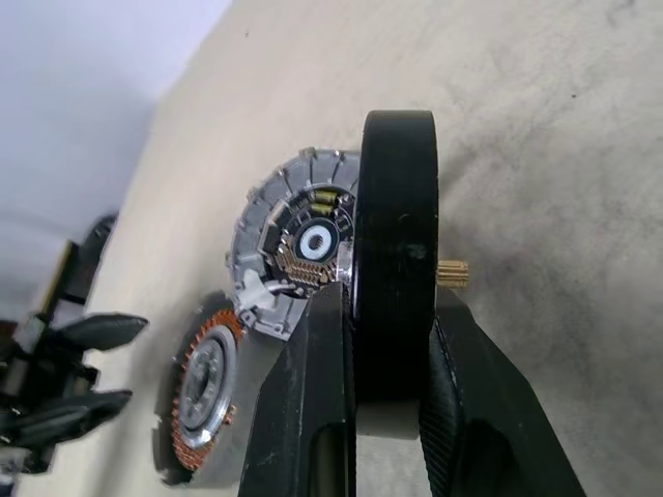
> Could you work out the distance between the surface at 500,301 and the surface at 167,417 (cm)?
I get 17.3 cm.
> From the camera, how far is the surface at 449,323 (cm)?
Close to 7.1 cm.
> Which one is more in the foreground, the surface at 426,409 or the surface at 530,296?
It's the surface at 426,409.
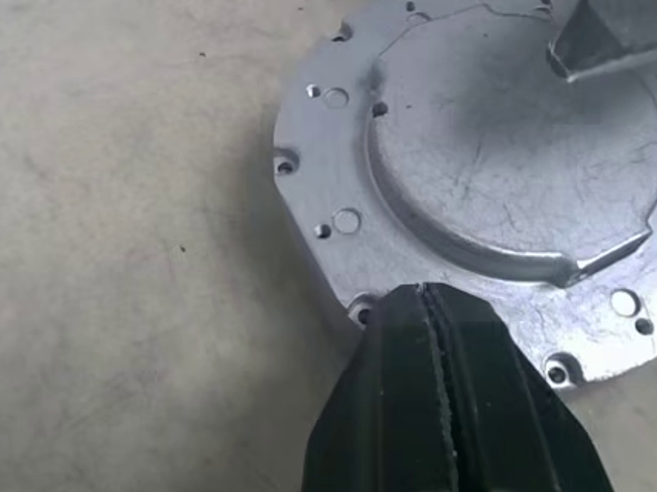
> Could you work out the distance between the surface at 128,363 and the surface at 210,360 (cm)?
I get 1.4 cm.
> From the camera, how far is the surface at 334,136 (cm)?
Close to 11.8 cm.
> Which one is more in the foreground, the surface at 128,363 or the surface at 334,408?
It's the surface at 334,408.
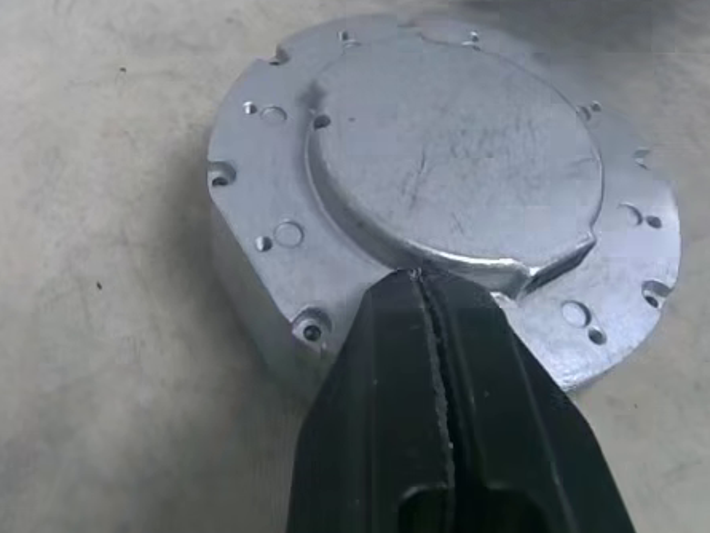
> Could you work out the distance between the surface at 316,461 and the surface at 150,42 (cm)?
I get 12.4 cm.
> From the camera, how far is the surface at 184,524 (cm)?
Close to 9.5 cm.
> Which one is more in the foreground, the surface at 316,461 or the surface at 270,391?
It's the surface at 316,461.
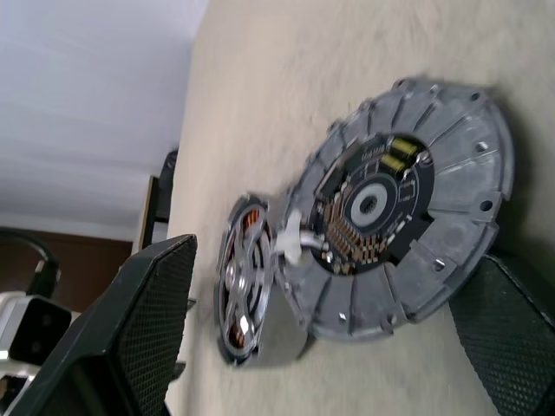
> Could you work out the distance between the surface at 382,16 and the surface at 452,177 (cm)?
I get 10.9 cm.
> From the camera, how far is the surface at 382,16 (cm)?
Close to 16.1 cm.
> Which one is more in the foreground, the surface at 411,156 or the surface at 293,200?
It's the surface at 411,156.
